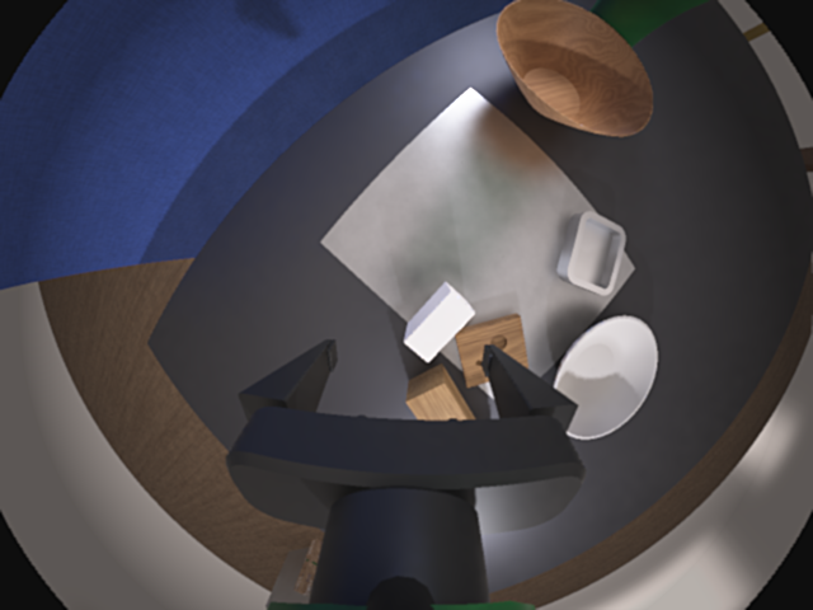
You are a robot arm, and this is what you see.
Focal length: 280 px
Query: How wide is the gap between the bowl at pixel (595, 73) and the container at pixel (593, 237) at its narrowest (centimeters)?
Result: 8.6
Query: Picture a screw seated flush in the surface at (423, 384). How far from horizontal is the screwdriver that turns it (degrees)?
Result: 0
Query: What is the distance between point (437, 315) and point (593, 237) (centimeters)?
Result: 21.1
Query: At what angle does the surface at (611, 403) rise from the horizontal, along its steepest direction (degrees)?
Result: 47
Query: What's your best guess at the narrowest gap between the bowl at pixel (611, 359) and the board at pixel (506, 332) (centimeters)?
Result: 3.3
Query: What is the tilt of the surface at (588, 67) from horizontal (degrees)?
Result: 58
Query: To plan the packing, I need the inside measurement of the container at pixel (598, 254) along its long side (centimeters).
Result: 6.8
